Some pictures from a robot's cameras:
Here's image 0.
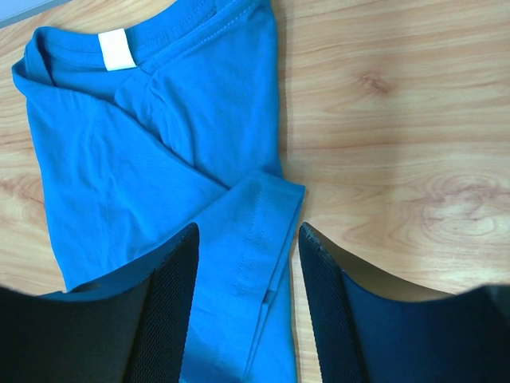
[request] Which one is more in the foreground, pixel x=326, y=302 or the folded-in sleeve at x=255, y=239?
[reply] pixel x=326, y=302
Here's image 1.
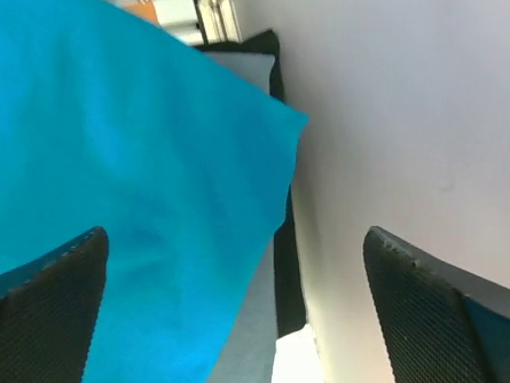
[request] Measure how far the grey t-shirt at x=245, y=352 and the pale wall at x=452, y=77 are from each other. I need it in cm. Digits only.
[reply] 16.8
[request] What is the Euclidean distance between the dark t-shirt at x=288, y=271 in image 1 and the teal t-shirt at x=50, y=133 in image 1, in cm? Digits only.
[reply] 20.1
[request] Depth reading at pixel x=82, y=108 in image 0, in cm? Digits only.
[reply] 22.5
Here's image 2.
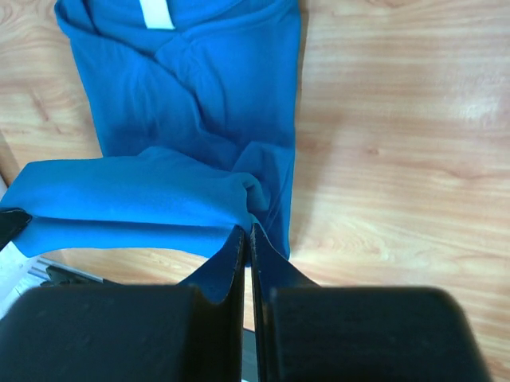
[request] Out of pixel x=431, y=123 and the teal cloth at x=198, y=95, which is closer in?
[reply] pixel x=431, y=123
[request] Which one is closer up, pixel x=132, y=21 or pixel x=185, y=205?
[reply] pixel x=185, y=205
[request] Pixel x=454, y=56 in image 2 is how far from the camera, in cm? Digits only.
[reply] 17.4
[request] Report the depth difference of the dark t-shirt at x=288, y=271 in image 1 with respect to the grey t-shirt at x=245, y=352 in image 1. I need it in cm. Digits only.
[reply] 9.0
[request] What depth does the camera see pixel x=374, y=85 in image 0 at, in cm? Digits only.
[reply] 15.3
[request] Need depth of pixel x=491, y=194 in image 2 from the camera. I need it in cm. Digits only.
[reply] 20.2
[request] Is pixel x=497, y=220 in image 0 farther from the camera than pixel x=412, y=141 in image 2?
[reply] No.
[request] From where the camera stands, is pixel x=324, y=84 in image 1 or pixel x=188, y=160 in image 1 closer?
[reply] pixel x=188, y=160 in image 1
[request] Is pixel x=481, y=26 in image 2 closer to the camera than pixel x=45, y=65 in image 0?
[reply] Yes.
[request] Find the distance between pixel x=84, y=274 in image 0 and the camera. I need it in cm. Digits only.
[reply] 25.8
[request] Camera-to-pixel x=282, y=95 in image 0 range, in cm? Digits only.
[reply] 17.3
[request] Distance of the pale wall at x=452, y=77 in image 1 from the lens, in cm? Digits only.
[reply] 16.3
